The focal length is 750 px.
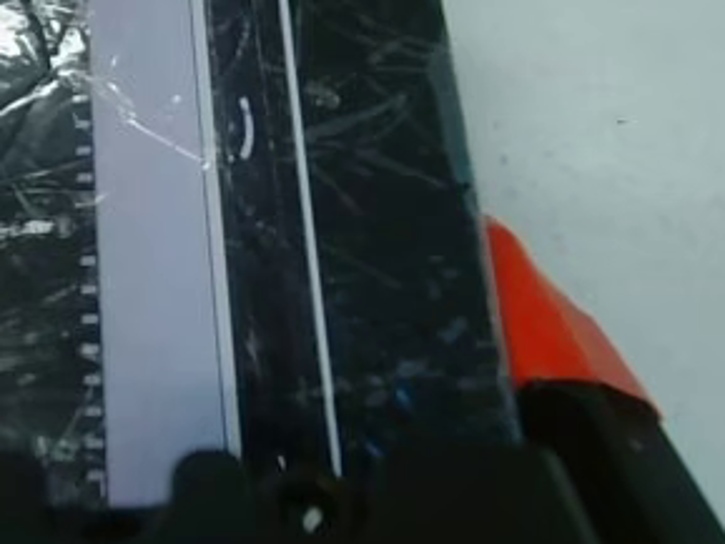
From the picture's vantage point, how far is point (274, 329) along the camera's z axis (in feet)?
0.28

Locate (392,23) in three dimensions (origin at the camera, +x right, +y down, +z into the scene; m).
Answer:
(0.003, -0.030, 0.095)

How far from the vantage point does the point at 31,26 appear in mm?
88

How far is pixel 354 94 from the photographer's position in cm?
9.2

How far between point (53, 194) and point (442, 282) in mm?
46

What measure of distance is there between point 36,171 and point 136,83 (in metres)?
0.02

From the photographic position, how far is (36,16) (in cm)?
8.8

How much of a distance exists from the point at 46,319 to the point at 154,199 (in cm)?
1.9

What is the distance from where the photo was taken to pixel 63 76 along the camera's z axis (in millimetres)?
87

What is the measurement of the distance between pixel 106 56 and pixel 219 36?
0.01 meters

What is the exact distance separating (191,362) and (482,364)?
0.105ft

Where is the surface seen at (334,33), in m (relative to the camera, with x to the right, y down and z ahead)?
(-0.003, -0.029, 0.094)

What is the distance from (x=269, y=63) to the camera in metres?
0.09

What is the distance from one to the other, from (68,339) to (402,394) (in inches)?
1.48

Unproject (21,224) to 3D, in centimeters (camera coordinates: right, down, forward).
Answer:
(-3.9, -0.6, 8.2)

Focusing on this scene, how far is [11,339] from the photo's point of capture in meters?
0.08

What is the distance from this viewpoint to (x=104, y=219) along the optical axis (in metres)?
0.08

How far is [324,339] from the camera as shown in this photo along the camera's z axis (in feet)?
0.28
